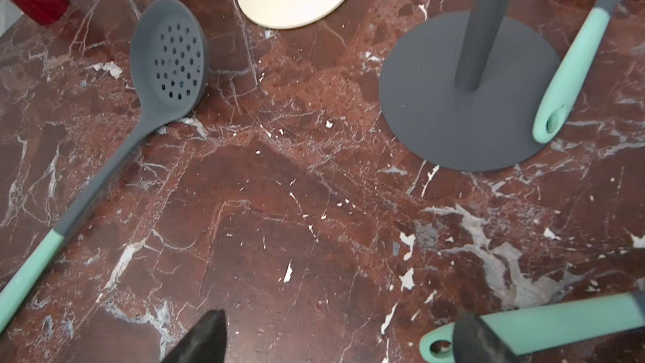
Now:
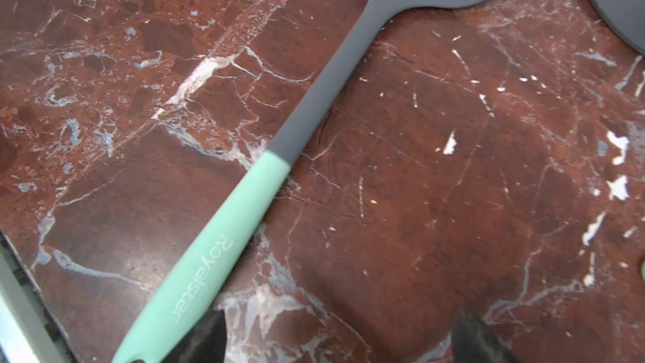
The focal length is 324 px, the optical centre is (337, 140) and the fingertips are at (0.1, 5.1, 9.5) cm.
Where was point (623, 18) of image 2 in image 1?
[408, 133]
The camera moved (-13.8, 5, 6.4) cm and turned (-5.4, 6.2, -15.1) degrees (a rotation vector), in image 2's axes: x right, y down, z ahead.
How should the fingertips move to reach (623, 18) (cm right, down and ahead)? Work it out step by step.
Same point in image 1: (408, 133)
Lens distortion: small
Without the rotation = (408, 133) rotated by (5.4, -6.2, 15.1) degrees = (376, 117)
Shift in x = 376 − 623 = -247 px
Pixels from centre = 376 − 337 = 39 px
Depth = (focal length × move right − pixels from centre × move ahead) ÷ shift = (324 × (-13.8) − 39 × 6.4) ÷ (-247) = (-4471.2 − 249.6) ÷ (-247) = -4720.8 ÷ (-247) = 19.1 cm
Right of the camera ≈ 17.0 cm
Down from the camera ≈ -6.7 cm
Offset = (right, down, depth) − fingertips = (17.0, -6.7, 19.1) − (0.1, 5.1, 9.5) = (16.9, -11.8, 9.6) cm
Between the fingers? no
